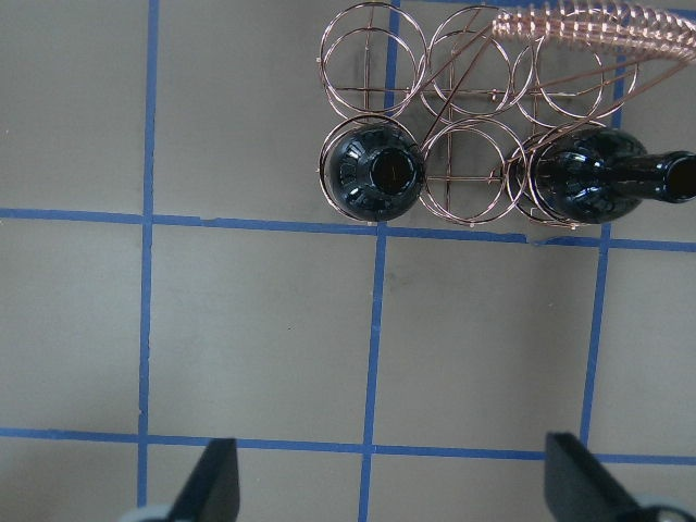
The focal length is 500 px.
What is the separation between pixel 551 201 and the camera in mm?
387

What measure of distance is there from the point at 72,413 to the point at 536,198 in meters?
0.517

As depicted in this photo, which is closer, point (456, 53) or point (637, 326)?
point (456, 53)

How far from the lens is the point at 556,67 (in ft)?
1.680

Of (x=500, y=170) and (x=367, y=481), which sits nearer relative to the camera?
(x=500, y=170)

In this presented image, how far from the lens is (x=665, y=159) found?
27.7 cm

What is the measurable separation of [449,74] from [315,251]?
0.744 ft

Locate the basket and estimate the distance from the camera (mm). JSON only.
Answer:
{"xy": [469, 141], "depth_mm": 514}

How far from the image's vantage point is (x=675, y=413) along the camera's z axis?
1.796ft

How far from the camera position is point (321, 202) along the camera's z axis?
520mm

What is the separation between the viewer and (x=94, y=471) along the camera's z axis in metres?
0.545

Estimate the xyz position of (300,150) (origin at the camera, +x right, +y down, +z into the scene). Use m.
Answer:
(-0.055, -0.110, 0.514)

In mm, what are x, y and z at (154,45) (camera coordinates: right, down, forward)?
(-200, -213, 502)

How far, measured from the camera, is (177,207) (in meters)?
0.518

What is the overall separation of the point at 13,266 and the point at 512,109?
1.776 feet

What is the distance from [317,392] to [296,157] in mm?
249

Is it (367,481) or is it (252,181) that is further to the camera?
(367,481)

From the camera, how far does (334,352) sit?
0.535 m
